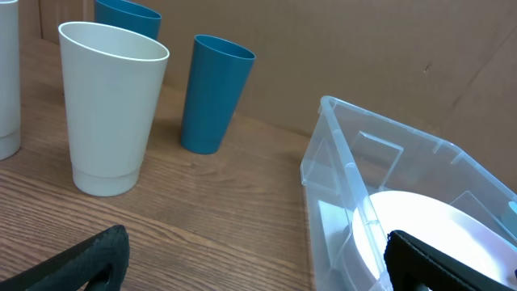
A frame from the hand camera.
Give the horizontal offset in the image from the fingertips to the blue cup at (x=221, y=64). Answer in a sentence.
The lateral offset of the blue cup at (x=221, y=64) from the gripper fingertips is 49mm to the left.
Give the horizontal offset in the image from the fingertips to the container at (x=372, y=156). Answer in a sentence.
The lateral offset of the container at (x=372, y=156) from the gripper fingertips is 202mm to the right.
How far must you still advance to be level with the container at (x=372, y=156)? Answer in a sentence.
In the pointing direction, the distance still to close between the jaws and the container at (x=372, y=156) is 343mm.
Distance from the jaw tips to the blue cup at (x=221, y=64) along the approach axis? Answer in a sentence.
Along the tool axis, the blue cup at (x=221, y=64) sits beyond the tool tip by 281mm.
Which one, up or down in the camera frame, makes the tool point straight at the blue cup at (x=221, y=64)? Answer in a sentence.
In the wrist camera image, pointing straight at the blue cup at (x=221, y=64) requires the gripper to move up.
